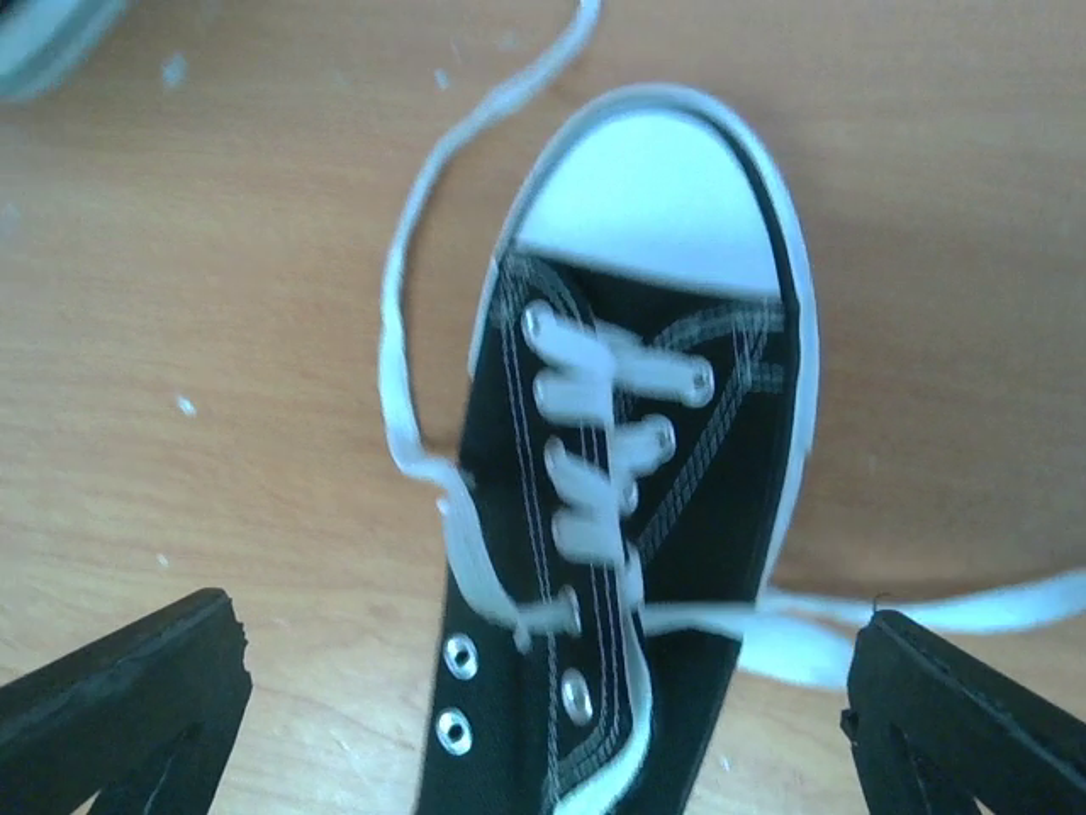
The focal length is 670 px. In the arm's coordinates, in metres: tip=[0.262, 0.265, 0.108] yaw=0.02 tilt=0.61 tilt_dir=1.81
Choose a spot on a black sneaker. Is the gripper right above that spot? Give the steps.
Black sneaker: at (638, 428)
Going straight down, the gripper lands at: (586, 596)
Offset right in the picture ≈ 0.012 m
Offset up in the picture ≈ 0.038 m
Picture right, in the arm's axes = (cos(yaw), sin(yaw)) = (cos(0.02), sin(0.02)) = (1.000, 0.020)
Picture up, in the arm's axes = (-sin(yaw), cos(yaw)) = (-0.020, 1.000)
Move = offset right × picture right + offset up × picture up = 0.012 × (1.000, 0.020) + 0.038 × (-0.020, 1.000) = (0.011, 0.038) m
New position = tip + move = (0.262, 0.265) + (0.011, 0.038) = (0.273, 0.303) m
Distance to move = √(0.011² + 0.038²) = 0.040 m
Lined up (within 0.02 m)? 0.040 ≥ 0.02, so no
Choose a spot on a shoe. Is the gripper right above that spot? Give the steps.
Shoe: at (46, 34)
Going straight down, the gripper lands at: (586, 596)
Offset right in the picture ≈ -0.191 m
Offset up in the picture ≈ 0.180 m
Picture right, in the arm's axes = (cos(yaw), sin(yaw)) = (cos(0.02), sin(0.02)) = (1.000, 0.020)
Picture up, in the arm's axes = (-sin(yaw), cos(yaw)) = (-0.020, 1.000)
Move = offset right × picture right + offset up × picture up = -0.191 × (1.000, 0.020) + 0.180 × (-0.020, 1.000) = (-0.195, 0.176) m
New position = tip + move = (0.262, 0.265) + (-0.195, 0.176) = (0.067, 0.441) m
Distance to move = √((-0.195)² + 0.176²) = 0.263 m
Lined up (within 0.02 m)? 0.263 ≥ 0.02, so no
